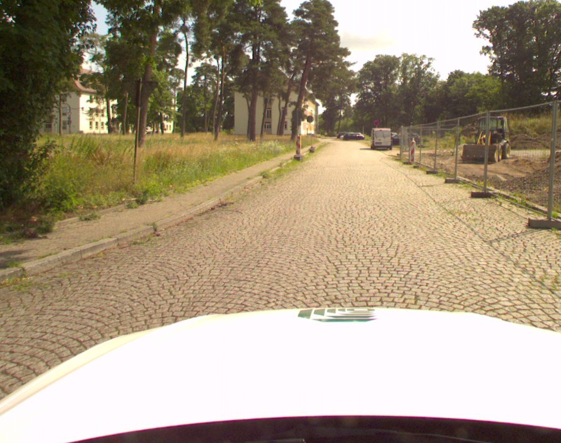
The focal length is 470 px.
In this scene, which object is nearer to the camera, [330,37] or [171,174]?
[171,174]

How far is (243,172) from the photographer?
60.3ft

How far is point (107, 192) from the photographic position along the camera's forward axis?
1070 centimetres

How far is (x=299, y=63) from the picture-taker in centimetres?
6657

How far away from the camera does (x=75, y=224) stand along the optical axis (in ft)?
27.1

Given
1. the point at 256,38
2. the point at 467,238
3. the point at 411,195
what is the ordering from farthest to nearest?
the point at 256,38 > the point at 411,195 > the point at 467,238

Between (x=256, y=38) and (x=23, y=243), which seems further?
(x=256, y=38)

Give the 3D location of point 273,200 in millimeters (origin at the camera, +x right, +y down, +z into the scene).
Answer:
(-109, -504, 10869)

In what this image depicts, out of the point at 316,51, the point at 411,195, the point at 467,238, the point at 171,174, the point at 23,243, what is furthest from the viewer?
the point at 316,51

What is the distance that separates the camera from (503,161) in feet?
81.6

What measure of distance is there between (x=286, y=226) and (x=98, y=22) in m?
4.96

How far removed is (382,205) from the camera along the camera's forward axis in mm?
9536

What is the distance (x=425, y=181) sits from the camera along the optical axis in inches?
563

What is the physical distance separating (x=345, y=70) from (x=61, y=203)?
59.9 metres

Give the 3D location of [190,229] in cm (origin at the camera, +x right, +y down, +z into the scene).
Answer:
(-143, 8, 805)

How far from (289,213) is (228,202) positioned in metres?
2.55

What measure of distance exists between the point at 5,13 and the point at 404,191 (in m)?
9.19

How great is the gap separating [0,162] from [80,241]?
2.52 meters

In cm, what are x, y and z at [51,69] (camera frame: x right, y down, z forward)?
(-328, -219, 692)

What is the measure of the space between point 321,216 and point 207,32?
24.8m

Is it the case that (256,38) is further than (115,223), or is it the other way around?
(256,38)

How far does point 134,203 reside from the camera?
999cm

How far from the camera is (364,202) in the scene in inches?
392
